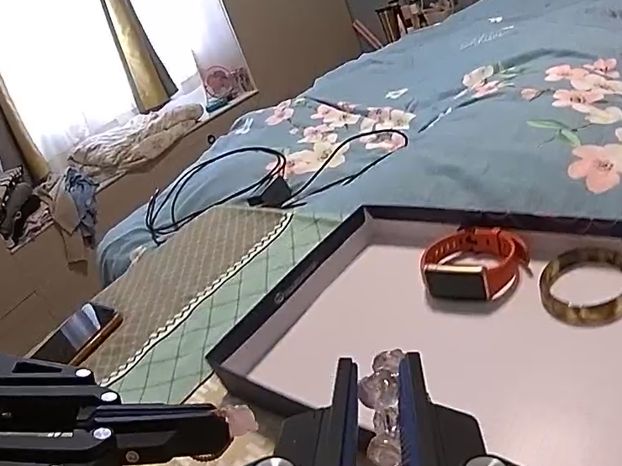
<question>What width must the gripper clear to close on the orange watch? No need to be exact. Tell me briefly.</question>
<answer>About 0.07m across.</answer>
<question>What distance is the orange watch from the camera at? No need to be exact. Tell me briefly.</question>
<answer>About 0.33m from the camera.</answer>
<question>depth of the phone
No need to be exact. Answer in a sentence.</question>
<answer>It's about 0.45m away.</answer>
